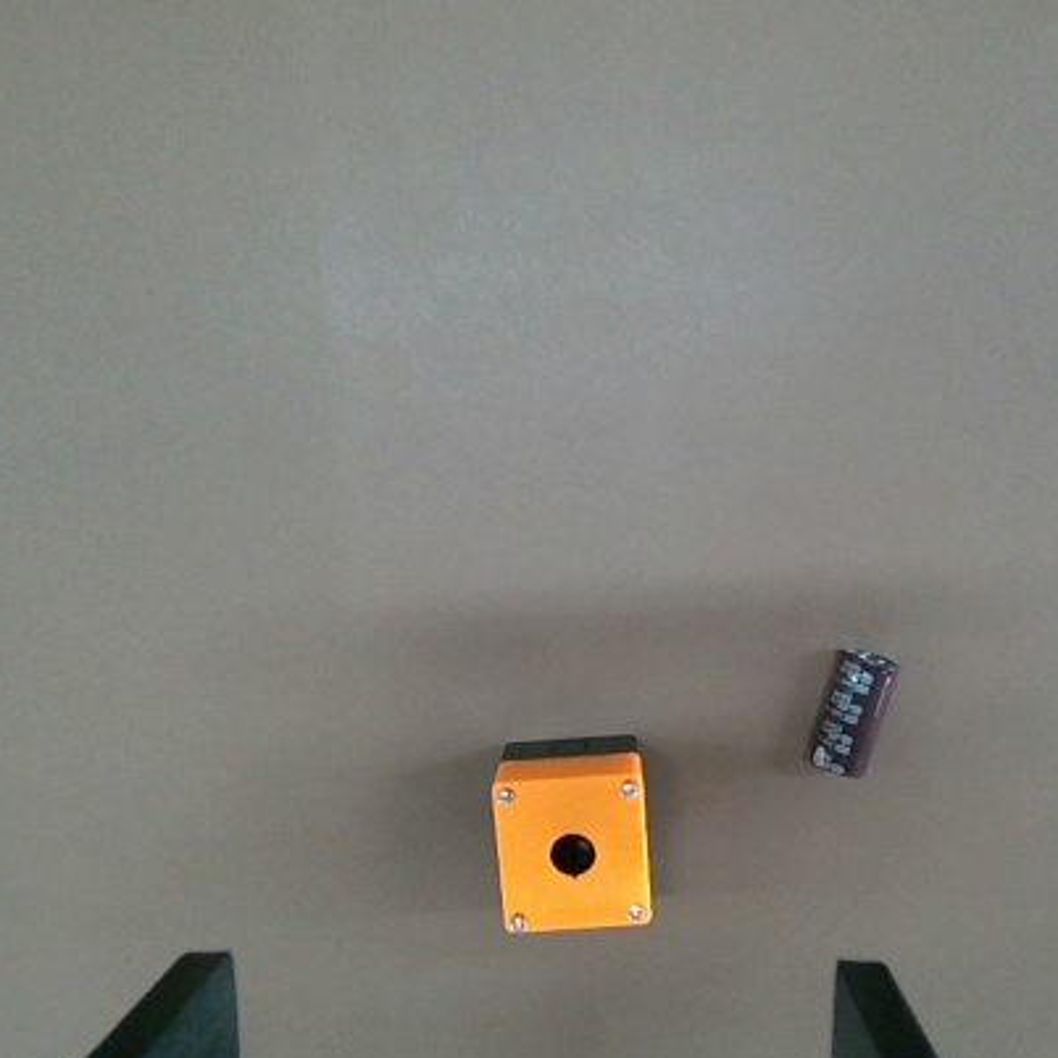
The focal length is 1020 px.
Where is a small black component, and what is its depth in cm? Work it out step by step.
Pixel: (856, 711)
Edge pixels: (833, 771), (870, 653)
Span in the image = sqrt((870 - 833)^2 + (771 - 653)^2) = 124 px
Physical span ≈ 6.3 cm
Distance from the camera = focal length * physical span / span in the image = 1020 * 6.3 / 124 = 51.8 cm
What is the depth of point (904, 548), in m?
0.52
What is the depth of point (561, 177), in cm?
48.5
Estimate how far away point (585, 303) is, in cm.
49.7
